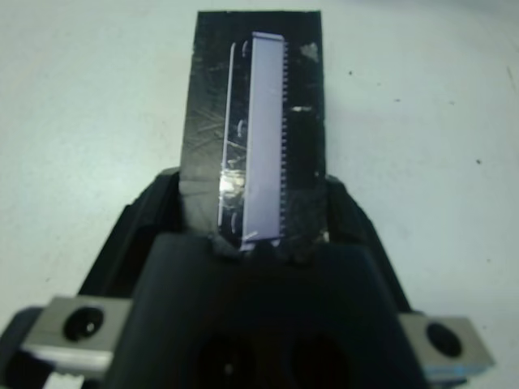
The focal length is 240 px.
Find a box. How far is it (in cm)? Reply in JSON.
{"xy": [253, 166], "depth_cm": 9.1}
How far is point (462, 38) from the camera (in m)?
0.16
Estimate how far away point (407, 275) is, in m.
0.13
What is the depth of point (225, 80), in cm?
10.0
